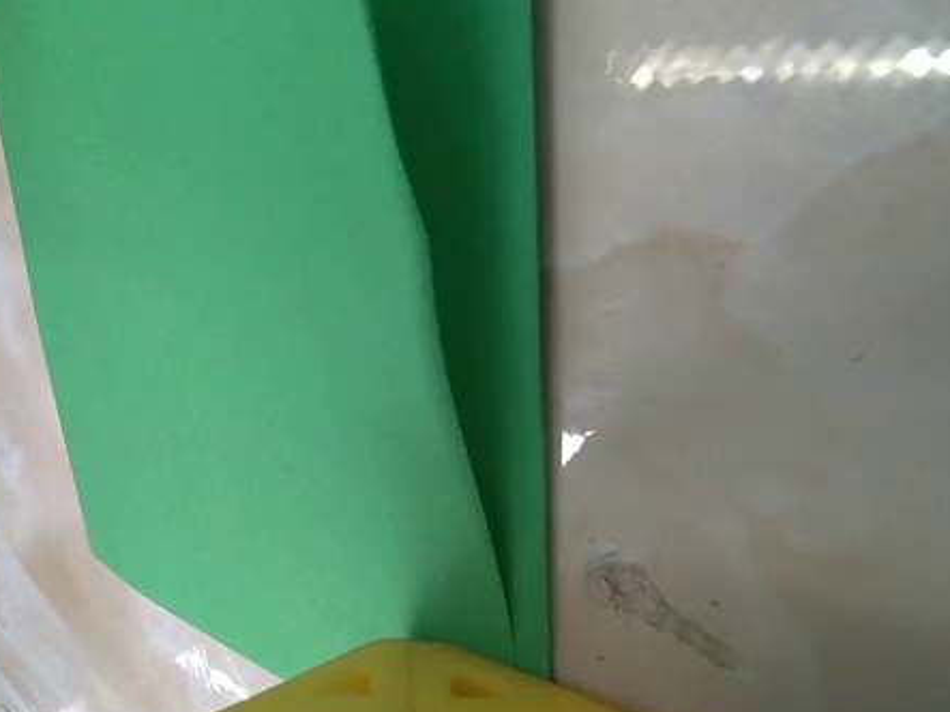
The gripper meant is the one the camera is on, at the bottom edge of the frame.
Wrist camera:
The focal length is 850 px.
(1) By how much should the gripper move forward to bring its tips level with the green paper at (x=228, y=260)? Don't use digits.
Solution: two centimetres
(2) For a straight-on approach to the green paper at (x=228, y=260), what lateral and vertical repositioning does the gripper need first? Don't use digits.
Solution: two centimetres left; four centimetres up
